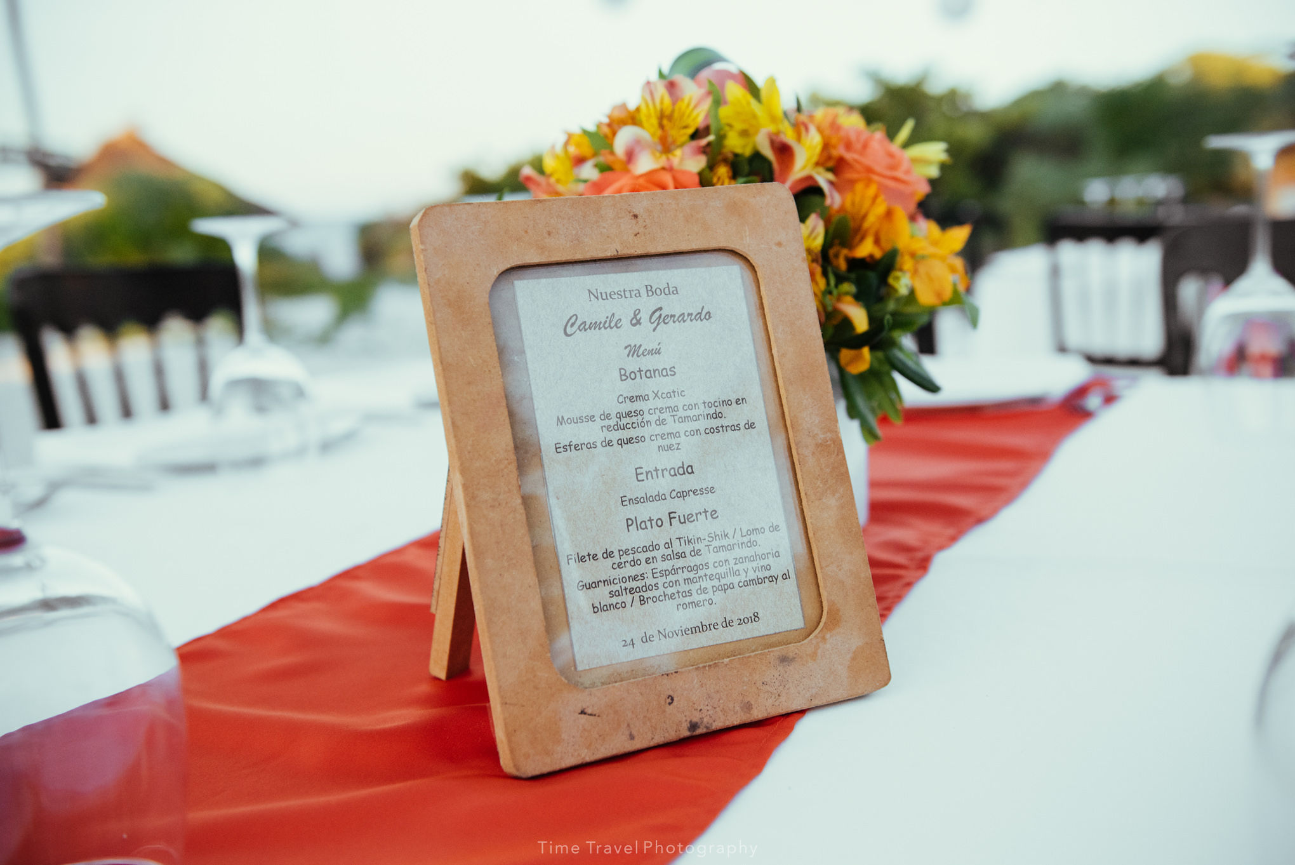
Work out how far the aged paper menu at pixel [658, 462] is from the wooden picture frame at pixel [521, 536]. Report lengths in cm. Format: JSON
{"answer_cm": 8.1}
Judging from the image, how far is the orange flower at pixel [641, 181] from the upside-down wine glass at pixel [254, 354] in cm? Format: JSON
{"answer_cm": 58.4}
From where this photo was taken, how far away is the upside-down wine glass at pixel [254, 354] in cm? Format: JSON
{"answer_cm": 112.7}
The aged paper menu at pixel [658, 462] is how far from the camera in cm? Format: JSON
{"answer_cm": 59.1}
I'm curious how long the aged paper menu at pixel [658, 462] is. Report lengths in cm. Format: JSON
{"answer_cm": 17.9}
